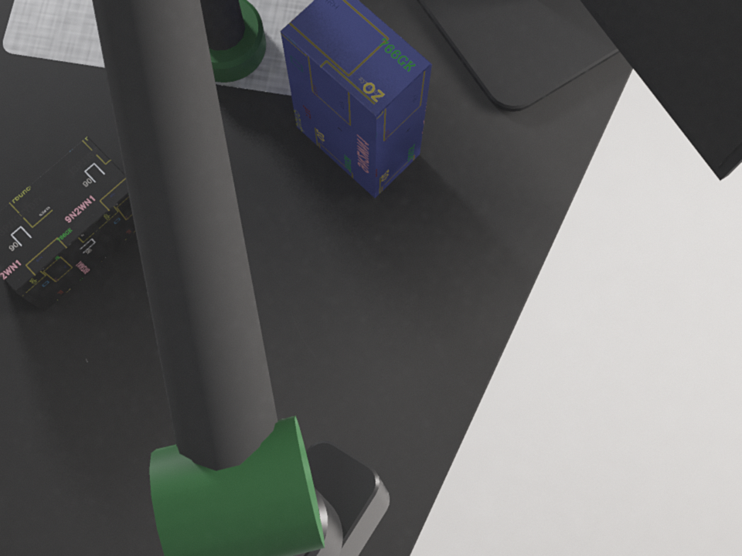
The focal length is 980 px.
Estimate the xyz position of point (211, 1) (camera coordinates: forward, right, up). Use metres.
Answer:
(0.784, -0.128, 0.221)

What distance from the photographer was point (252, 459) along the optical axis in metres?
0.40

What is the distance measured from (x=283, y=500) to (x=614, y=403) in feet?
4.64

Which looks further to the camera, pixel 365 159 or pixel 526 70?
pixel 526 70

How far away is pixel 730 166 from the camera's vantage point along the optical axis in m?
0.75

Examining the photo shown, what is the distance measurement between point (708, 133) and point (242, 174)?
392 mm

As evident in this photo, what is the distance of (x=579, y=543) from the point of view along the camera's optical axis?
5.452 ft

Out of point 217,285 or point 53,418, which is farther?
point 53,418

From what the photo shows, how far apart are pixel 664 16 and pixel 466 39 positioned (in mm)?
223

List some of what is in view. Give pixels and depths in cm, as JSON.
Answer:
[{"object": "box", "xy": [356, 89], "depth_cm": 70.0}]

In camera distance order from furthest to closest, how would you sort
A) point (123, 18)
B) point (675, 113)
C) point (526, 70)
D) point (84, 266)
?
point (526, 70) → point (84, 266) → point (675, 113) → point (123, 18)

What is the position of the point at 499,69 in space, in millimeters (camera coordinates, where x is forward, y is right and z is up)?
(886, 117, 189)

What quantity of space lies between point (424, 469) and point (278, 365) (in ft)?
0.49

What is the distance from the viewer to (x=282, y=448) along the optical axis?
0.40 metres

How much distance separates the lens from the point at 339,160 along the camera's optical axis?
857 millimetres

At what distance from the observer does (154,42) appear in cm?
38.9

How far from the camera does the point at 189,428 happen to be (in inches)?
15.66

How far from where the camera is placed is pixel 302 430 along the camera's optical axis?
0.81m
